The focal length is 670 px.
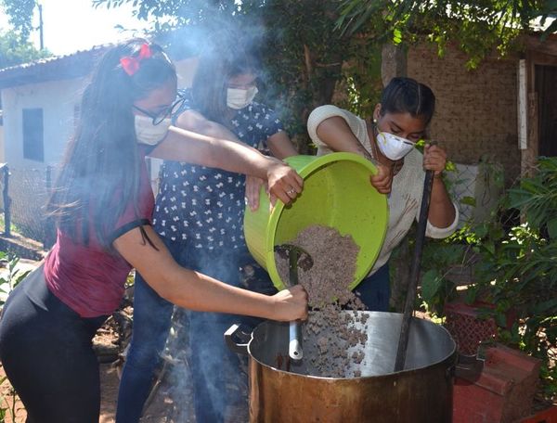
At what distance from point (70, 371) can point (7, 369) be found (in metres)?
0.21

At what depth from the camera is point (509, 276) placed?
12.3 ft

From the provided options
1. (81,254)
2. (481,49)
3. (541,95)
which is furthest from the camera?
(541,95)

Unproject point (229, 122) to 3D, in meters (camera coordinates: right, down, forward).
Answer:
(-0.21, -0.39, 2.93)

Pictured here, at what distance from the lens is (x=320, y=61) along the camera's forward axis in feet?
18.5

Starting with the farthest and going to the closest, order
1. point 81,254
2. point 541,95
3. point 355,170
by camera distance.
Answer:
point 541,95 → point 355,170 → point 81,254

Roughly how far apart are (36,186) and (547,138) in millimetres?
7934

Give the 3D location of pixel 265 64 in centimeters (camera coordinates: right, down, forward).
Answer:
(-11, -120, 549)

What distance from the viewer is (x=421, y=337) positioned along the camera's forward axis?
96.6 inches

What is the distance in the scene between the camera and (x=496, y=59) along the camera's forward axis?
10141 millimetres

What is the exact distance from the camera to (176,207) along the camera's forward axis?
292 centimetres

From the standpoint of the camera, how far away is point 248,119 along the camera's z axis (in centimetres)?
302

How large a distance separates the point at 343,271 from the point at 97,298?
98 centimetres

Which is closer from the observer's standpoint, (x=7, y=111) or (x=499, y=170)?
(x=499, y=170)

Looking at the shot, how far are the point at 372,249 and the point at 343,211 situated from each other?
0.21m

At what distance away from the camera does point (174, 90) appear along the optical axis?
224 cm

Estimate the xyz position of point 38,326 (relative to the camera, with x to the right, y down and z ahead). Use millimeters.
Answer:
(-766, 369, 2145)

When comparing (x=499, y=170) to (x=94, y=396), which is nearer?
(x=94, y=396)

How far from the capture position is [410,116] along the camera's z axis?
2697 mm

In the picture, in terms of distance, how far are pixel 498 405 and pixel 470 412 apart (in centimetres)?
17

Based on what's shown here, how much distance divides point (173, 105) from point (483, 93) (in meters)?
8.71

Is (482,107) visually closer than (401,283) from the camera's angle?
No

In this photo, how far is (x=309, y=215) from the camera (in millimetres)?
2881
